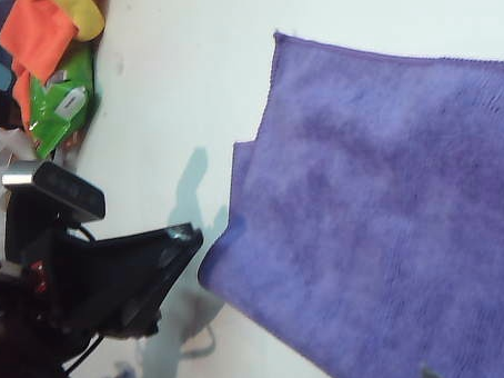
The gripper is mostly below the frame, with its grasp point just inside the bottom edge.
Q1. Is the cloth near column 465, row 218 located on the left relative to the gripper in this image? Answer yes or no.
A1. No.

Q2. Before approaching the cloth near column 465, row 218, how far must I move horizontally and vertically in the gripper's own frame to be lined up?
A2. 2.6 inches right; 1.8 inches down.

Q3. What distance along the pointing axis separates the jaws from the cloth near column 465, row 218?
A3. 4.4 inches.

